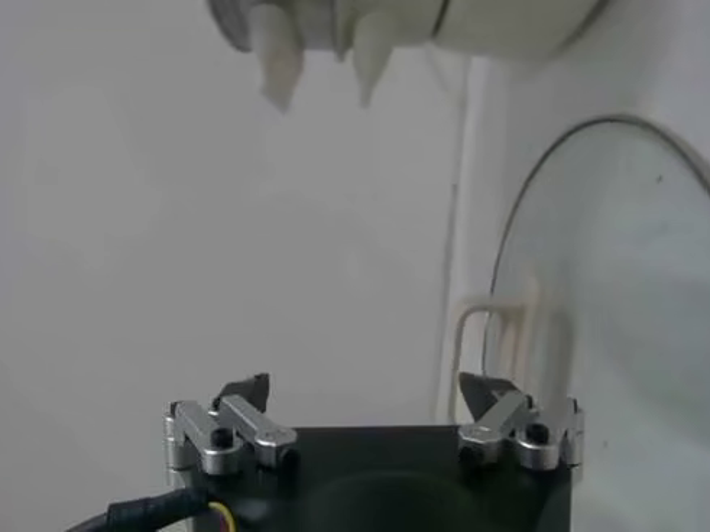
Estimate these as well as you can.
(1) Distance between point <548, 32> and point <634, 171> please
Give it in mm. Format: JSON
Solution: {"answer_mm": 103}
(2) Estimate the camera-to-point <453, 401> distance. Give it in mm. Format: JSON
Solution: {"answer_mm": 563}
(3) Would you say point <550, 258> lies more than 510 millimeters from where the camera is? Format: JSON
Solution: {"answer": false}
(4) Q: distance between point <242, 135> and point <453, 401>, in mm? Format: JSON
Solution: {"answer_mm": 416}
